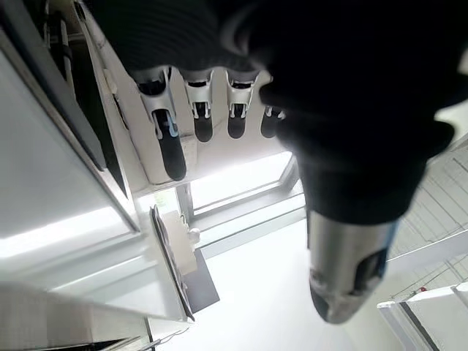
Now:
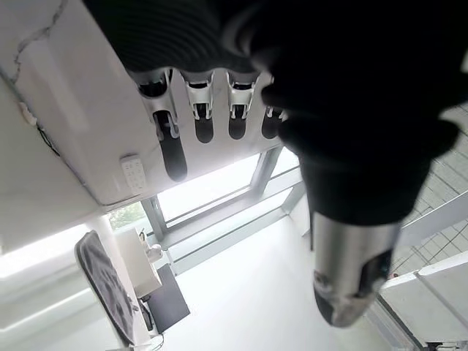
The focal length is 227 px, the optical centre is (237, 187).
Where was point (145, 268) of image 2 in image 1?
[186, 249]
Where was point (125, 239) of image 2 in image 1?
[170, 219]
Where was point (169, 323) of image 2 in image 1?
[200, 306]
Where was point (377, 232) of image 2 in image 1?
on the gripper
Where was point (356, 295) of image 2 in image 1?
on the gripper
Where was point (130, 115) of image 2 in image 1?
hidden
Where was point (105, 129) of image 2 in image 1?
hidden
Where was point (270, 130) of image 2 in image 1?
on the gripper
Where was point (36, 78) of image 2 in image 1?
hidden
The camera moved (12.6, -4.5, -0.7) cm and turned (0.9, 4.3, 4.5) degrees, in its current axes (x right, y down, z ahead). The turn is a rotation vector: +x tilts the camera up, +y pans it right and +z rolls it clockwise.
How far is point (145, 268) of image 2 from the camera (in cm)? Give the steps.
In image 1: (186, 249)
Lens distortion: small
With the camera's turn undone = (186, 249) rotated by (-0.9, -4.3, -4.5) degrees = (173, 259)
Disparity in x = 173 - 145 = 28 px
Pixels from centre = 173 - 237 = -64 px
Depth = (focal length * move right - pixels from centre * move ahead) / disparity = (227 * 12.6 - (-64) * (-0.7)) / 28 = (2860.2 - 44.8) / 28 = 2815.4 / 28 = 100.5 cm
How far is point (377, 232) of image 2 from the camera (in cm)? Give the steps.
In image 1: it moves with the camera, so can't triangulate
Estimated depth: about 5.8 cm
